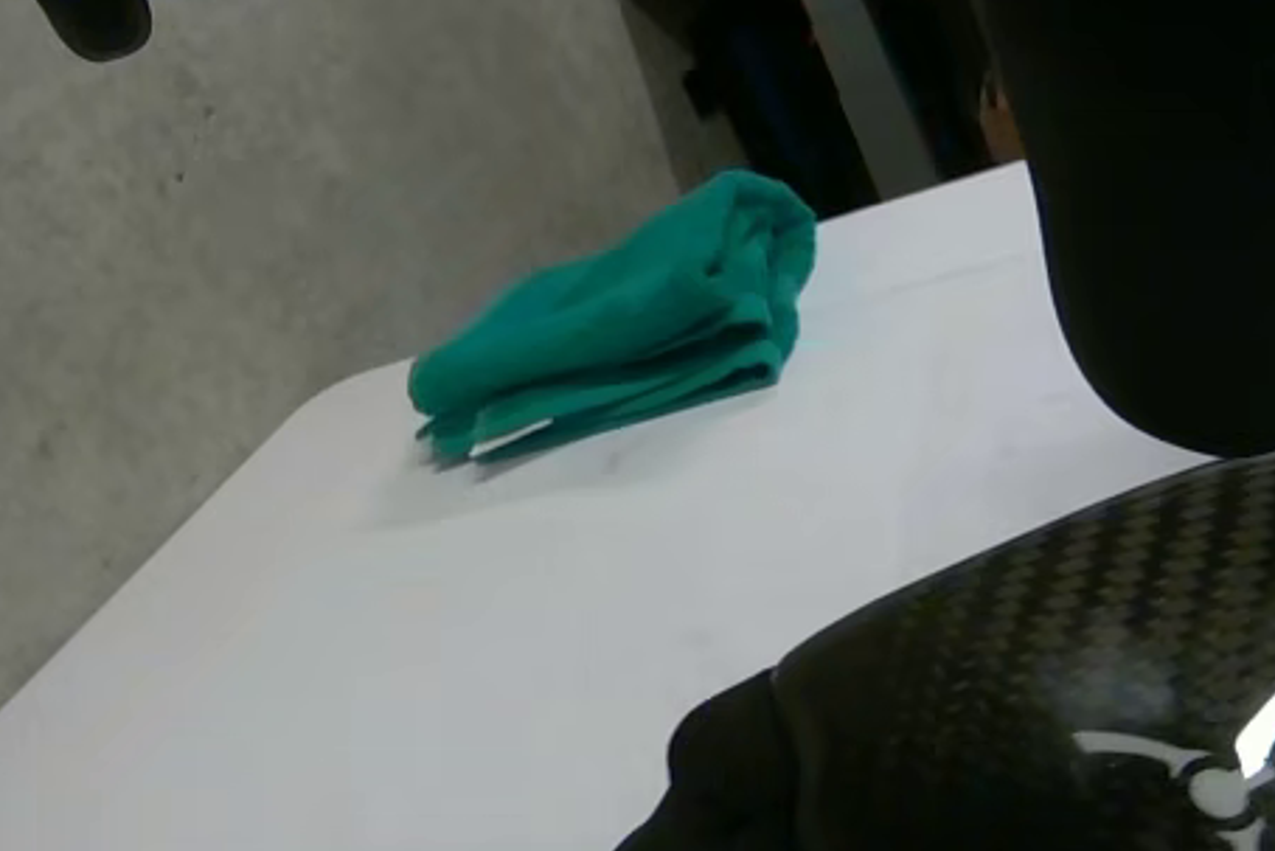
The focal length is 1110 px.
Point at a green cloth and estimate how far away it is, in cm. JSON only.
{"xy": [619, 327], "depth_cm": 54.9}
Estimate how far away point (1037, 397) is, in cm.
42.4
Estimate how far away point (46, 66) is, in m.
0.802
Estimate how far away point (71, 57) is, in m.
0.821
